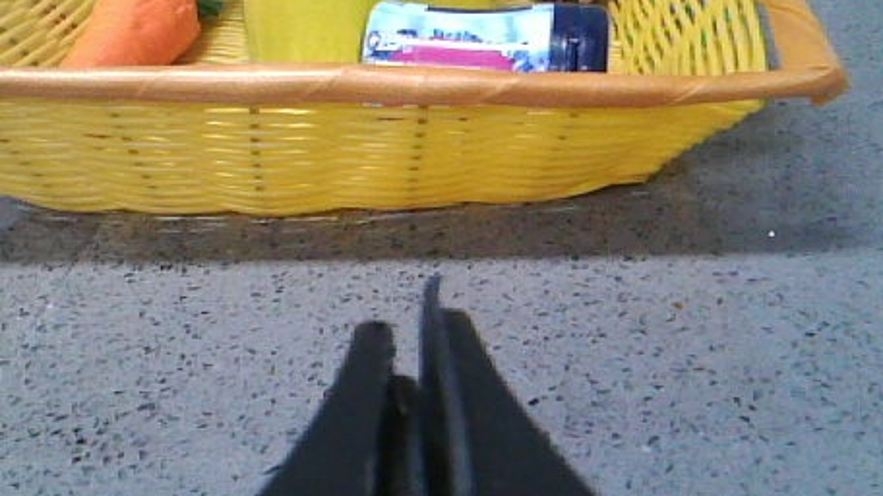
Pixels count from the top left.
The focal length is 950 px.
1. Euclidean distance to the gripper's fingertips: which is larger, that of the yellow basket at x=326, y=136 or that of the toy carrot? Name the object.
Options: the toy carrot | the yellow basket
the toy carrot
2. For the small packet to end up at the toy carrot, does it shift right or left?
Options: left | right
left
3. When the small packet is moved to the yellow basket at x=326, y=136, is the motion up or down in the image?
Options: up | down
down
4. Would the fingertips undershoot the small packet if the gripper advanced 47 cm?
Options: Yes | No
No
